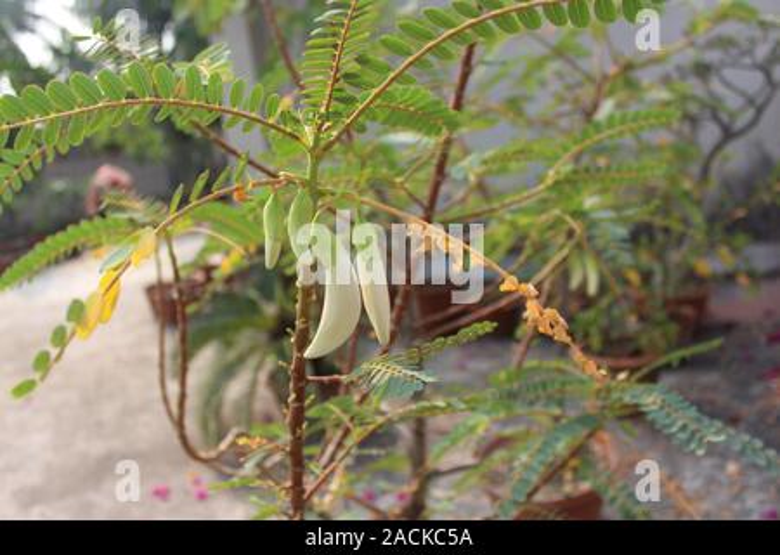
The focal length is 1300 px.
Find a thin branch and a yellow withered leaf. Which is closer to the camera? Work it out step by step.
Thin branch: at (233, 150), depth ≈ 133.9 cm
Yellow withered leaf: at (110, 293), depth ≈ 114.6 cm
Depths: 114.6 < 133.9
Answer: yellow withered leaf
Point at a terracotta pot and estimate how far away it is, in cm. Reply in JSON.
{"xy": [460, 314], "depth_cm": 317.0}
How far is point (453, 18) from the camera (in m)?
1.099
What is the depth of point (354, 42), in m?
1.087
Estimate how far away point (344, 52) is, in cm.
108.7
